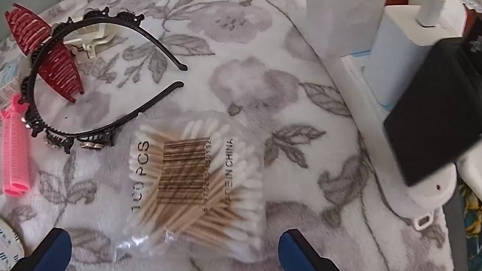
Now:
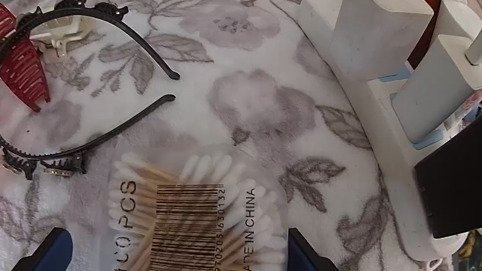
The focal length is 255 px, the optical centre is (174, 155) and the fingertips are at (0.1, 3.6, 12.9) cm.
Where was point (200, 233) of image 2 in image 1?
[194, 173]
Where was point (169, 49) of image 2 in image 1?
[179, 47]
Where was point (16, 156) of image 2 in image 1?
[56, 135]
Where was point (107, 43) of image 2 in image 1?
[129, 45]
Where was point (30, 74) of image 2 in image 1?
[66, 72]
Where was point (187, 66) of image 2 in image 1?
[193, 59]
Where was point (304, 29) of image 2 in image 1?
[293, 21]
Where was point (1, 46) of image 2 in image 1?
[40, 50]
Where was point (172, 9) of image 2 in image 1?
[181, 13]
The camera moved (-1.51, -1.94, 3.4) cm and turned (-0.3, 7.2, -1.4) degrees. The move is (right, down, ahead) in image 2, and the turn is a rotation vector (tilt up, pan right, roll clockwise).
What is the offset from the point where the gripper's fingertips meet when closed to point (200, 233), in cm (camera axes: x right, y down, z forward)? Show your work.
Same point in image 1: (194, 173)
Lens distortion: small
Without the rotation = (194, 173) rotated by (0.3, -7.2, 1.4) degrees = (161, 172)
Disparity in y = 172 − 233 = -61 px
Pixels from centre = 172 − 155 = 17 px
Depth = (focal length × move down − pixels from centre × move ahead) ÷ disparity = (255 × (-1.94) − 17 × 3.4) ÷ (-61) = (-494.7 − 57.8) ÷ (-61) = -552.5 ÷ (-61) = 9.1 cm
Right of the camera = (x − centre x) × depth ÷ focal length = (200 − 174) × 9.1 ÷ 255 = 0.9 cm
Down from the camera = (y − centre y) × depth ÷ focal length = (233 − 155) × 9.1 ÷ 255 = 2.8 cm
Offset = (right, down, depth) − fingertips = (0.9, 2.8, 9.1) − (0.1, 3.6, 12.9) = (0.8, -0.8, -3.8) cm
Between the fingers? maybe
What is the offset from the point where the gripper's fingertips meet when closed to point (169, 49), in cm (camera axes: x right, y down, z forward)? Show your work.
Same point in image 1: (179, 47)
Lens distortion: small
Without the rotation = (179, 47) rotated by (0.3, -7.2, 1.4) degrees = (150, 45)
Disparity in x = 150 − 169 = -19 px
Pixels from centre = 150 − 174 = -24 px
Depth = (focal length × move right − pixels from centre × move ahead) ÷ disparity = (255 × (-1.51) − (-24) × 3.4) ÷ (-19) = (-385.05 − (-81.6)) ÷ (-19) = -303.45 ÷ (-19) = 16.0 cm
Right of the camera ≈ -0.3 cm
Down from the camera ≈ -7.0 cm
Offset = (right, down, depth) − fingertips = (-0.3, -7.0, 16.0) − (0.1, 3.6, 12.9) = (-0.4, -10.6, 3.1) cm
Between the fingers? no
